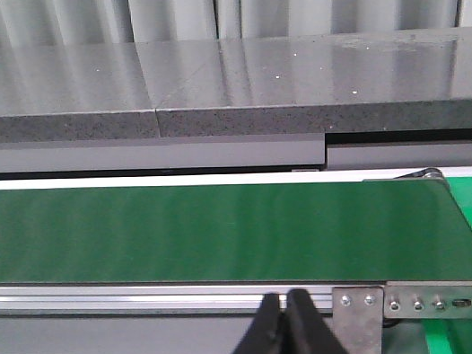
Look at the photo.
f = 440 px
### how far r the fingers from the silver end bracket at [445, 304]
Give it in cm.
20.0 centimeters

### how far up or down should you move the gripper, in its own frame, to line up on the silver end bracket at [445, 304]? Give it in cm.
down: 8.9 centimeters

